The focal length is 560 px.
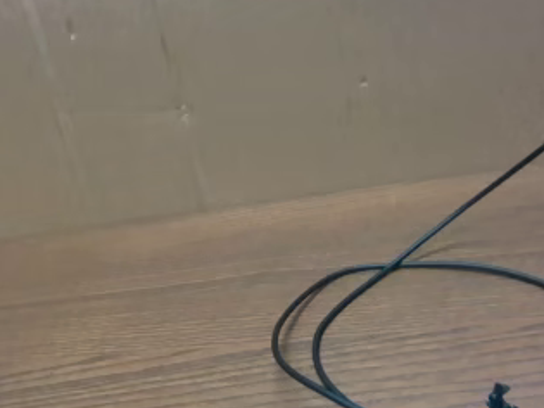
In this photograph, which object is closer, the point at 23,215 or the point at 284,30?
the point at 284,30

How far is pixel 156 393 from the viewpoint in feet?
1.243

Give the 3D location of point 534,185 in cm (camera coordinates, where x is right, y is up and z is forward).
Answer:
(24.5, 1.6, 55.8)

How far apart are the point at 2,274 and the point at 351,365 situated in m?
0.427

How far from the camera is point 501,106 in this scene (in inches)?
22.90

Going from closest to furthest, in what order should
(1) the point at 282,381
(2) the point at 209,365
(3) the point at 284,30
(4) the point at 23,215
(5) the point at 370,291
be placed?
(1) the point at 282,381 → (2) the point at 209,365 → (5) the point at 370,291 → (3) the point at 284,30 → (4) the point at 23,215

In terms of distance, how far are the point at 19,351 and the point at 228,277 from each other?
0.192 meters

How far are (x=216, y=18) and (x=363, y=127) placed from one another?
0.187m

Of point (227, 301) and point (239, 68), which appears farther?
point (239, 68)

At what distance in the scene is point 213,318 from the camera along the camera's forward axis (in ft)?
1.475

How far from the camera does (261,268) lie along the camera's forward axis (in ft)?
1.672

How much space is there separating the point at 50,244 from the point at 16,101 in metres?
0.173

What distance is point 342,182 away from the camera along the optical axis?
62.6 cm

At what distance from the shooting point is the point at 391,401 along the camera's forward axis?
0.338 m

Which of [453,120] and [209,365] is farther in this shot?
[453,120]

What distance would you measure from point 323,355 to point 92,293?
252mm

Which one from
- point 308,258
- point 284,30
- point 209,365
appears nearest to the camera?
point 209,365

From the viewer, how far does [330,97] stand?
0.593 metres

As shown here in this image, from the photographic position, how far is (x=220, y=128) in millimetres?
616

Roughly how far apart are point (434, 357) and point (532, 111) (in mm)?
322

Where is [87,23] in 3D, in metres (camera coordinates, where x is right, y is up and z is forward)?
(-0.197, 0.191, 0.584)

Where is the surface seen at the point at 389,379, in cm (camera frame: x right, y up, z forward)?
(7.2, -11.0, 35.5)

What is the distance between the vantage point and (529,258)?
451mm
